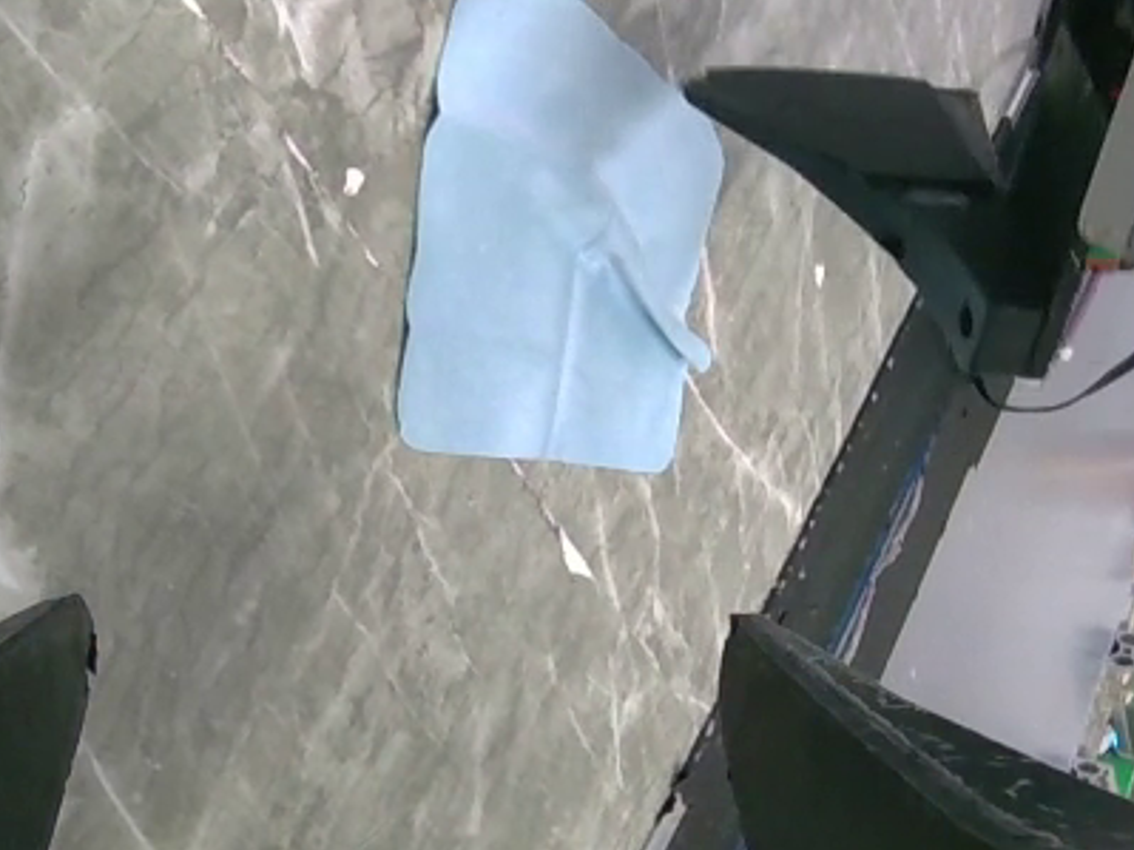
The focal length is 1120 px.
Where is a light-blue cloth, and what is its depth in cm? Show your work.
Pixel: (572, 171)
Edges: (546, 457), (589, 10)
Span in the image = sqrt((589 - 546)^2 + (457 - 10)^2) = 449 px
Actual span: about 13.0 cm
Depth = focal length * actual span / span in the image = 1120 * 13.0 / 449 = 32.4 cm
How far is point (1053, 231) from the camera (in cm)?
24.0
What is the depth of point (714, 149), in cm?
37.5
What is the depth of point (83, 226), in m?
0.220
